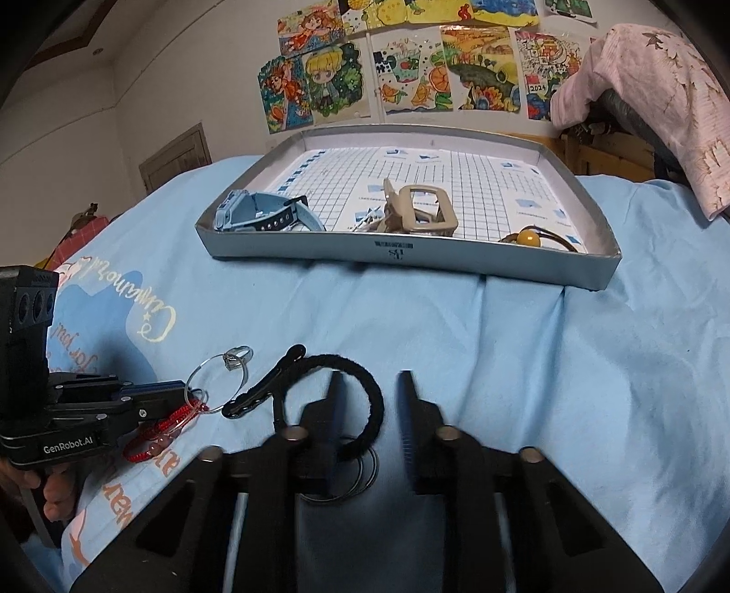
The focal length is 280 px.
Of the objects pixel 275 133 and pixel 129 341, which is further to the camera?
pixel 275 133

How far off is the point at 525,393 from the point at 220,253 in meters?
0.250

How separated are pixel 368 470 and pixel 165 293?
9.27 inches

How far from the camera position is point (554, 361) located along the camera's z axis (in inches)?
4.24

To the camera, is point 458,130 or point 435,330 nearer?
point 435,330

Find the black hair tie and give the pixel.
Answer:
[368, 386]

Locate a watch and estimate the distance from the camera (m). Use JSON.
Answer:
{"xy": [264, 214], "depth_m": 0.240}

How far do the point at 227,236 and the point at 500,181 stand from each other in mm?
275

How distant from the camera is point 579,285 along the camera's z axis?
0.151m

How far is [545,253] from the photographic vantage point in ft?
0.477

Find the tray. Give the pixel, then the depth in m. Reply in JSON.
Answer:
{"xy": [410, 255], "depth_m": 0.176}

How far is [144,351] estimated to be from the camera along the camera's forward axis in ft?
0.550

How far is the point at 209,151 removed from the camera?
1.230 metres

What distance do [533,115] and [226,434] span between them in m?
1.160

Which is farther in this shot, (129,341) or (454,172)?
(454,172)

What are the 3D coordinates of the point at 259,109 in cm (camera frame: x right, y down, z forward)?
(-50.9, -93.3, 100.9)

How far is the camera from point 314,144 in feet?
1.191

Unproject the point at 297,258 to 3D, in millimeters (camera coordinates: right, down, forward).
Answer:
(-54, -38, 212)

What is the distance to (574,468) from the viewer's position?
6.4 cm

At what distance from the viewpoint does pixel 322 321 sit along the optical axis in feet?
0.557
